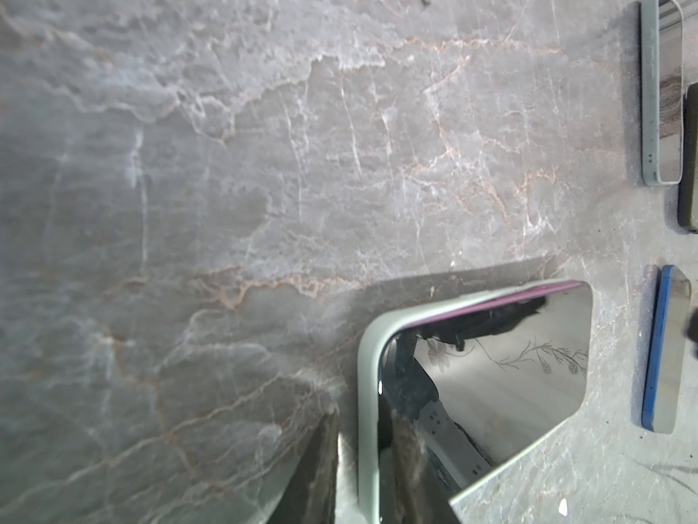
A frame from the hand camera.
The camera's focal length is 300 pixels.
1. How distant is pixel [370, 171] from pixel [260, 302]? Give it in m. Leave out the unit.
0.056
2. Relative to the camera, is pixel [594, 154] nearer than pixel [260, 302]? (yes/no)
no
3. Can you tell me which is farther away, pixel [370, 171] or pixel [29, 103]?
pixel [370, 171]
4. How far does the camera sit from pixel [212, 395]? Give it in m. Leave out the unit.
0.082
